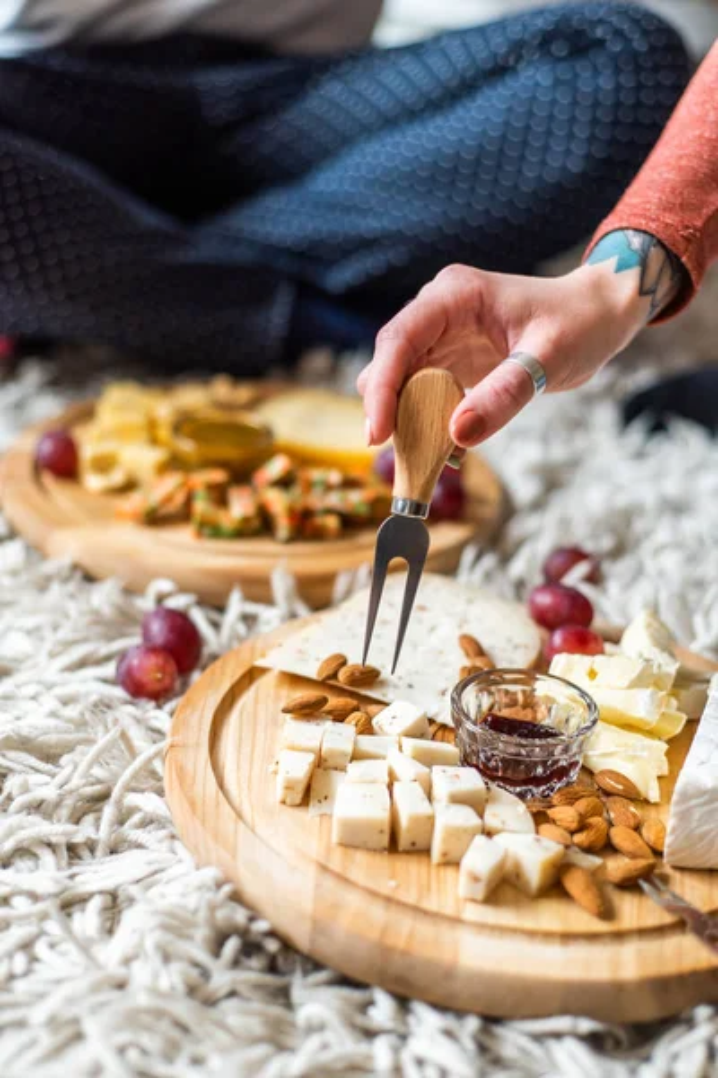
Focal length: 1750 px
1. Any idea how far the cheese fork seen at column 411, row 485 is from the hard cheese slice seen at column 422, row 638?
~10.9 cm
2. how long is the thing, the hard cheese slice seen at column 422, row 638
Roughly 13.3 cm at its longest.
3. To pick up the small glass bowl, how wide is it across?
My estimate is 5.9 cm.
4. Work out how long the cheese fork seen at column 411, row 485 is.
12.8 cm.
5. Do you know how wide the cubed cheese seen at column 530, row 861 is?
Maybe 2.4 cm.
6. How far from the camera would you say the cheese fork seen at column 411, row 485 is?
That's 73.9 cm.
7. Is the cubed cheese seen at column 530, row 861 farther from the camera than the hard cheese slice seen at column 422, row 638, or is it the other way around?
The hard cheese slice, it's more distant.
